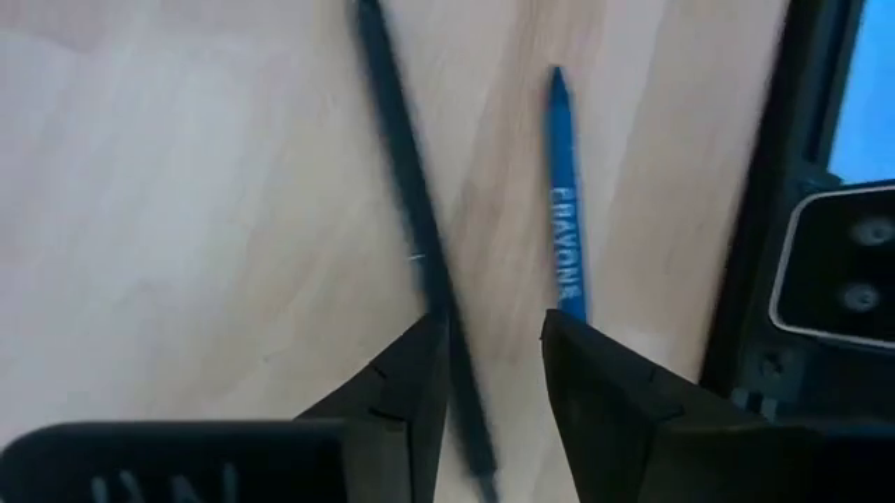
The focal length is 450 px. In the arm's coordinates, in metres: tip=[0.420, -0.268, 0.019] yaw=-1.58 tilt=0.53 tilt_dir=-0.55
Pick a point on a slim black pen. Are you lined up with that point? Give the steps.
Slim black pen: at (421, 238)
Where the gripper would land: (471, 330)
Error right in the picture ≈ -0.014 m
Error up in the picture ≈ 0.025 m
Picture right, in the arm's axes = (cos(yaw), sin(yaw)) = (cos(-1.58), sin(-1.58)) = (-0.009, -1.000)
Picture up, in the arm's axes = (-sin(yaw), cos(yaw)) = (1.000, -0.009)
Move = error right × picture right + error up × picture up = -0.014 × (-0.009, -1.000) + 0.025 × (1.000, -0.009) = (0.025, 0.014) m
New position = tip + move = (0.420, -0.268) + (0.025, 0.014) = (0.445, -0.254) m
Length of the move = √(0.025² + 0.014²) = 0.029 m
Lined up (within 0.02 m)? 0.029 ≥ 0.02, so no
